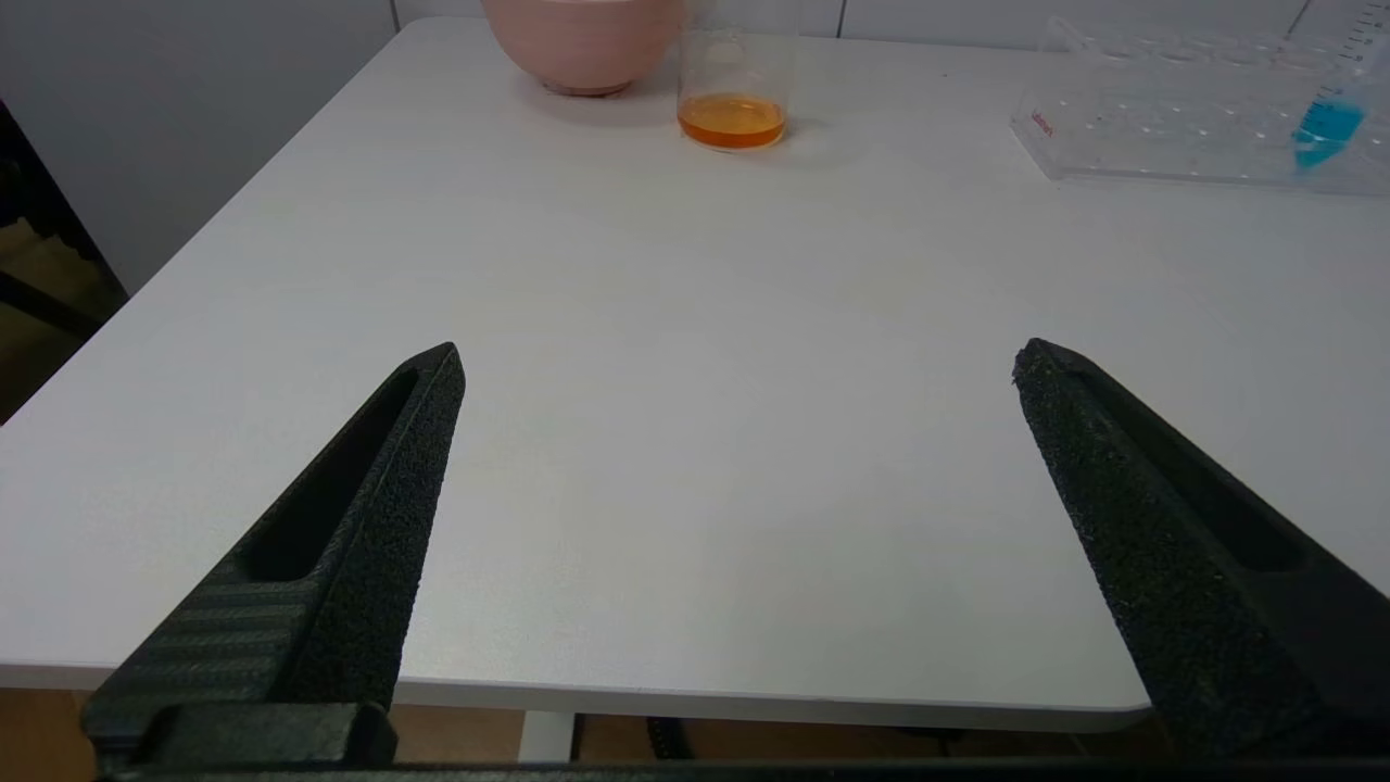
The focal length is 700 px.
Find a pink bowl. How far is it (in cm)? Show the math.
Position in the image: (586, 45)
Edges: (503, 47), (666, 47)
Apparent span = 666 - 503 = 163 px
Physical span ≈ 11.3 cm
Distance = focal length · physical span / apparent span = 700 · 11.3 / 163 = 48.5 cm
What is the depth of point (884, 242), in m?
0.388
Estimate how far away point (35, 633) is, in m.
0.211
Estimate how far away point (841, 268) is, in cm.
36.9
